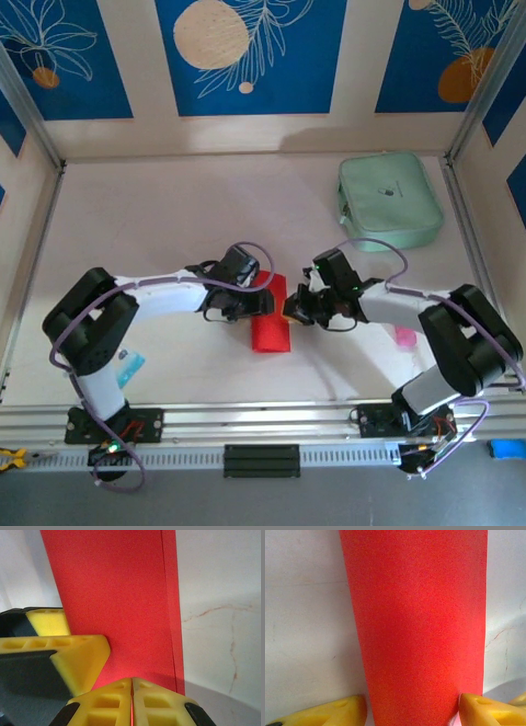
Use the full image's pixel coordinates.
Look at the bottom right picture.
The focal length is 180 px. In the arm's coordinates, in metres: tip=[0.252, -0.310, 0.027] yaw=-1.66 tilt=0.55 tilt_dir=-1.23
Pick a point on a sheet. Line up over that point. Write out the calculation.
Sheet: at (417, 633)
Going straight down, the gripper lands at: (411, 702)
Error right in the image ≈ 0.001 m
Error up in the image ≈ 0.038 m
Image right, in the arm's axes = (cos(yaw), sin(yaw)) = (cos(-1.66), sin(-1.66)) = (-0.089, -0.996)
Image up, in the arm's axes = (-sin(yaw), cos(yaw)) = (0.996, -0.089)
Move = error right × image right + error up × image up = 0.001 × (-0.089, -0.996) + 0.038 × (0.996, -0.089) = (0.038, -0.004) m
Target = tip + move = (0.252, -0.310) + (0.038, -0.004) = (0.290, -0.314) m
Distance to move = √(0.038² + (-0.004)²) = 0.038 m
Lined up to begin with (within 0.02 m)? 0.038 ≥ 0.02, so no
